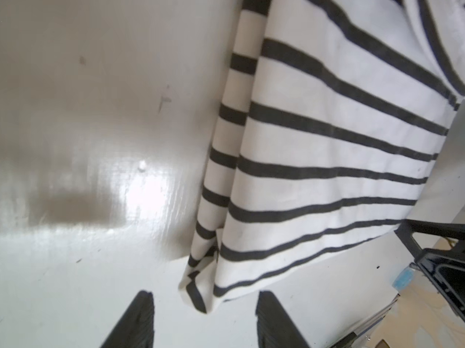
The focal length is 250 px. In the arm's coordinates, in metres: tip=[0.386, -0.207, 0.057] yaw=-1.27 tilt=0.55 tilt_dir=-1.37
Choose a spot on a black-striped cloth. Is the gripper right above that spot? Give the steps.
Black-striped cloth: at (365, 26)
Spot straight below the gripper: (165, 235)
Offset right in the picture ≈ 0.079 m
Offset up in the picture ≈ 0.087 m
Picture right, in the arm's axes = (cos(yaw), sin(yaw)) = (cos(-1.27), sin(-1.27)) = (0.296, -0.955)
Picture up, in the arm's axes = (-sin(yaw), cos(yaw)) = (0.955, 0.296)
Move = offset right * picture right + offset up * picture up = 0.079 * (0.296, -0.955) + 0.087 * (0.955, 0.296) = (0.106, -0.050) m
New position = tip + move = (0.386, -0.207) + (0.106, -0.050) = (0.492, -0.257) m
Length of the move = sqrt(0.106^2 + (-0.050)^2) = 0.117 m
Lined up (within 0.02 m)? 0.117 >= 0.02, so no
